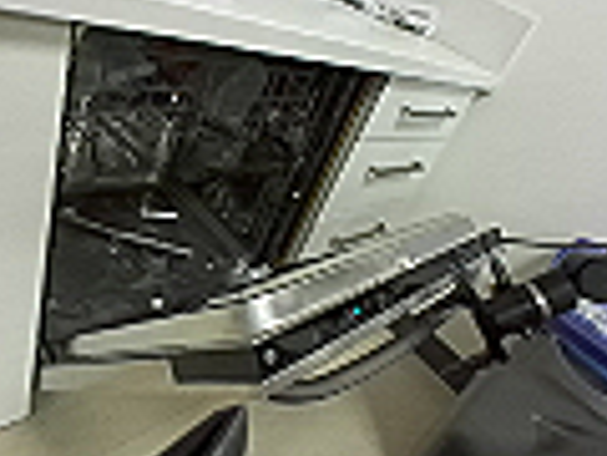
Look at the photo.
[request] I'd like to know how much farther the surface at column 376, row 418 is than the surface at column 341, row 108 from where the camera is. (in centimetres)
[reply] approx. 35.6cm
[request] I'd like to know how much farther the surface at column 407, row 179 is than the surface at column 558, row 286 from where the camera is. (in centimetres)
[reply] approx. 69.0cm
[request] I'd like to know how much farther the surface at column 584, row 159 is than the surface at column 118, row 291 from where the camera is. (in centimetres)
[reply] approx. 18.3cm
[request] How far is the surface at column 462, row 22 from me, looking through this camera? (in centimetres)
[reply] approx. 131.3cm
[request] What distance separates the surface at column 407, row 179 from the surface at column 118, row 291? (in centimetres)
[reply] approx. 81.0cm
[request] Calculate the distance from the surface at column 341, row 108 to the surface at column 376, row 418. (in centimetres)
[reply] approx. 90.8cm
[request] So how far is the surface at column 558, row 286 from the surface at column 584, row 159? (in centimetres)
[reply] approx. 72.7cm
